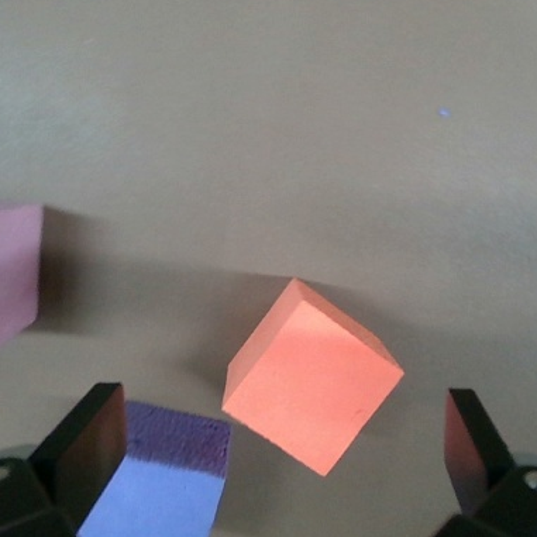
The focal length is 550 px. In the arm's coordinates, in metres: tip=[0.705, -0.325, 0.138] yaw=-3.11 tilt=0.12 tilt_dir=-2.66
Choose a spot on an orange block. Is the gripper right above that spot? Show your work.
Orange block: at (310, 374)
Spot straight below the gripper: (278, 342)
Offset right in the image ≈ 0.015 m
Offset up in the image ≈ -0.015 m
Image right, in the arm's axes = (cos(yaw), sin(yaw)) = (cos(-3.11), sin(-3.11)) = (-1.000, -0.032)
Image up, in the arm's axes = (-sin(yaw), cos(yaw)) = (0.032, -1.000)
Move = offset right · image right + offset up · image up = 0.015 · (-1.000, -0.032) + (-0.015) · (0.032, -1.000) = (-0.015, 0.015) m
New position = tip + move = (0.705, -0.325) + (-0.015, 0.015) = (0.690, -0.310) m
Distance to move = √((-0.015)² + 0.015²) = 0.021 m
Lined up (within 0.02 m)? 0.021 ≥ 0.02, so no
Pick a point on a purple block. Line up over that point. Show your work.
Purple block: at (164, 492)
Spot straight below the gripper: (278, 342)
Offset right in the image ≈ -0.052 m
Offset up in the image ≈ -0.067 m
Image right, in the arm's axes = (cos(yaw), sin(yaw)) = (cos(-3.11), sin(-3.11)) = (-1.000, -0.032)
Image up, in the arm's axes = (-sin(yaw), cos(yaw)) = (0.032, -1.000)
Move = offset right · image right + offset up · image up = -0.052 · (-1.000, -0.032) + (-0.067) · (0.032, -1.000) = (0.050, 0.069) m
New position = tip + move = (0.705, -0.325) + (0.050, 0.069) = (0.755, -0.256) m
Distance to move = √(0.050² + 0.069²) = 0.085 m
Lined up to begin with (within 0.02 m)? 0.085 ≥ 0.02, so no
